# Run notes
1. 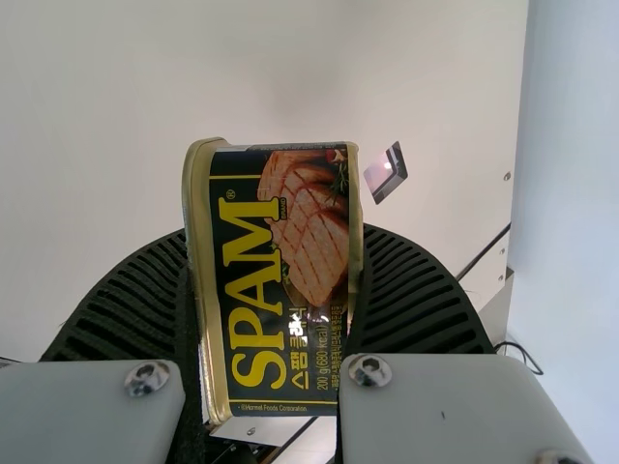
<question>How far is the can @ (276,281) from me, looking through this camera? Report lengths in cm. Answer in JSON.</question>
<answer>{"estimate_cm": 10.5}</answer>
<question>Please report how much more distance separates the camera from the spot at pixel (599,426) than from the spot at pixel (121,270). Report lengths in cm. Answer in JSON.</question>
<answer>{"estimate_cm": 77.6}</answer>
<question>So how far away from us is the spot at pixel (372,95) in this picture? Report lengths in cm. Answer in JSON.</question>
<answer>{"estimate_cm": 34.1}</answer>
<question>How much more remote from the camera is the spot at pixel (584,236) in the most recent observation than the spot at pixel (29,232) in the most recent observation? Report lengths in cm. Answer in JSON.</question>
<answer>{"estimate_cm": 39.7}</answer>
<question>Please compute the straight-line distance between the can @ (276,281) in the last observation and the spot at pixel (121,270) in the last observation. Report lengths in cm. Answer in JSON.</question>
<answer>{"estimate_cm": 4.2}</answer>
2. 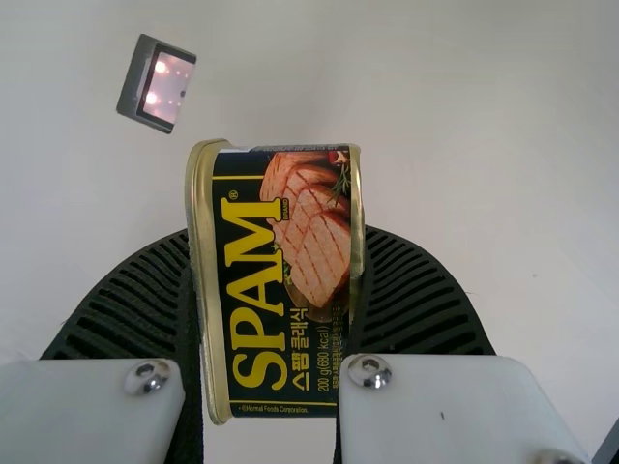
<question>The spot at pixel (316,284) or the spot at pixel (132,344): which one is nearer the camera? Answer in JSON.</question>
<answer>{"estimate": "spot at pixel (132,344)"}</answer>
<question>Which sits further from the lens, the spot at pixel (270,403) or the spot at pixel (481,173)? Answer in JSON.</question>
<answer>{"estimate": "spot at pixel (481,173)"}</answer>
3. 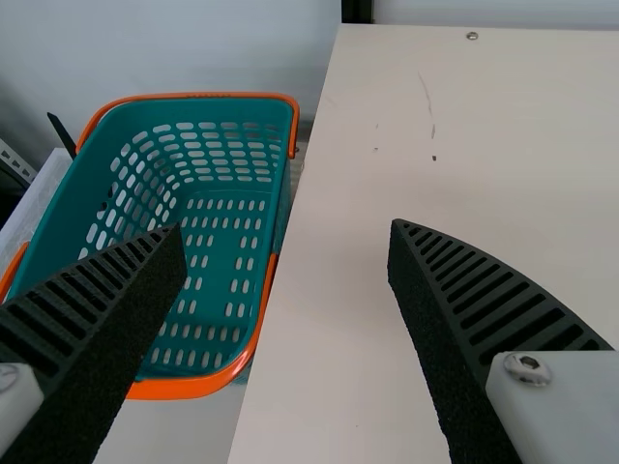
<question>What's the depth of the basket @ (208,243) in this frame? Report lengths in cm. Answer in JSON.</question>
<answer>{"estimate_cm": 61.2}</answer>
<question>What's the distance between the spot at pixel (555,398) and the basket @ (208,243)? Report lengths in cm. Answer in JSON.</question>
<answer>{"estimate_cm": 58.8}</answer>
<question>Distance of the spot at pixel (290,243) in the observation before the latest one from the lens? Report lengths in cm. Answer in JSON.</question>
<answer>{"estimate_cm": 10.4}</answer>
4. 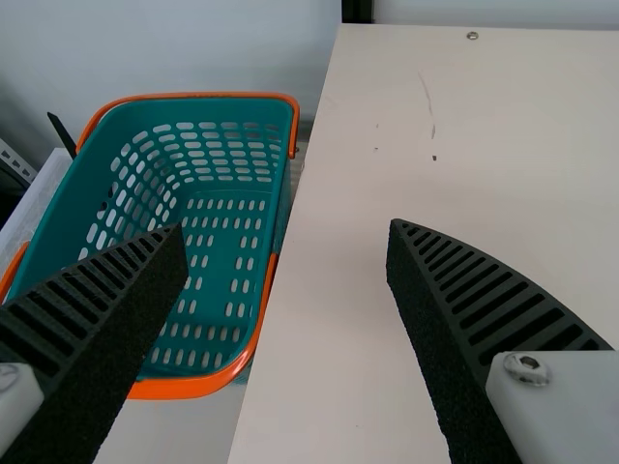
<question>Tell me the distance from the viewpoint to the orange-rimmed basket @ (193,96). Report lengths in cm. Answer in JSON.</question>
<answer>{"estimate_cm": 53.2}</answer>
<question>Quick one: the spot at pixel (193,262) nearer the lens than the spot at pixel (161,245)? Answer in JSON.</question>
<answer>{"estimate": false}</answer>
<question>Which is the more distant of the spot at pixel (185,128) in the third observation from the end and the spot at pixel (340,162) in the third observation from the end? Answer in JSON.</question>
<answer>{"estimate": "spot at pixel (185,128) in the third observation from the end"}</answer>
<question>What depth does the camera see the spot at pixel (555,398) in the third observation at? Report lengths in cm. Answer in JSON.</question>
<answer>{"estimate_cm": 6.1}</answer>
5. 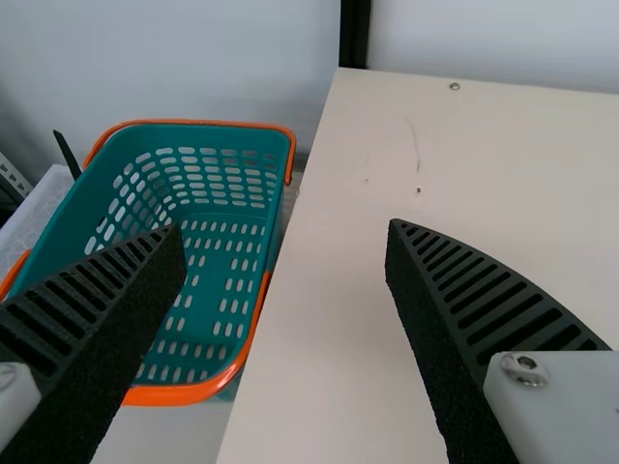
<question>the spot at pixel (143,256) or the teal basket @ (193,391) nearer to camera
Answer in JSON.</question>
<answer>{"estimate": "spot at pixel (143,256)"}</answer>
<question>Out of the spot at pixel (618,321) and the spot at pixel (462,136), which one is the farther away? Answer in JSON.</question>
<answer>{"estimate": "spot at pixel (462,136)"}</answer>
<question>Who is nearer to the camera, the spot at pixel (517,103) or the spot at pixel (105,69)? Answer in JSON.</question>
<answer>{"estimate": "spot at pixel (517,103)"}</answer>
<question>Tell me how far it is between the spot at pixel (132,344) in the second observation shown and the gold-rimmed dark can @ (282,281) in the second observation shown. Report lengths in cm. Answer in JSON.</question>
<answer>{"estimate_cm": 4.1}</answer>
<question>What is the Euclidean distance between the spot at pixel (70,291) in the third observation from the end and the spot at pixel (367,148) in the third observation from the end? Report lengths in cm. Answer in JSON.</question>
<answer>{"estimate_cm": 33.5}</answer>
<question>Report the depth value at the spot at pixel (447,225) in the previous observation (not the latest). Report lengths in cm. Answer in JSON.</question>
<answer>{"estimate_cm": 33.6}</answer>
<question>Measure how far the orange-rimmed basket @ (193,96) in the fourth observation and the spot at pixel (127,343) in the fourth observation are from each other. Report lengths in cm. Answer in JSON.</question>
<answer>{"estimate_cm": 50.0}</answer>
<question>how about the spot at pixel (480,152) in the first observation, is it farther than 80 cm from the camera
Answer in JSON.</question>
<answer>{"estimate": false}</answer>
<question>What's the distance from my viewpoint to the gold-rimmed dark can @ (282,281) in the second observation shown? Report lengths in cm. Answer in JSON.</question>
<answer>{"estimate_cm": 10.6}</answer>
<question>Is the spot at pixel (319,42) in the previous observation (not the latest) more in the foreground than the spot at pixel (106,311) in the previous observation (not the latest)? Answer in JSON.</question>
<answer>{"estimate": false}</answer>
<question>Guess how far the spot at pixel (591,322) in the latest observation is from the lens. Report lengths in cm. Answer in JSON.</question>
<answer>{"estimate_cm": 32.4}</answer>
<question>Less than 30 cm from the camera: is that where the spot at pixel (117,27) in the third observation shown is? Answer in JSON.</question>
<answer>{"estimate": false}</answer>
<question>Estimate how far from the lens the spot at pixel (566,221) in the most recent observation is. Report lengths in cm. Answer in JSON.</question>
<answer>{"estimate_cm": 38.5}</answer>
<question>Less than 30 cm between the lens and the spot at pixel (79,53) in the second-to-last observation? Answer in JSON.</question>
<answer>{"estimate": false}</answer>
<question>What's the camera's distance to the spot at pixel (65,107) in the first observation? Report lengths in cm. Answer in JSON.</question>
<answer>{"estimate_cm": 20.9}</answer>
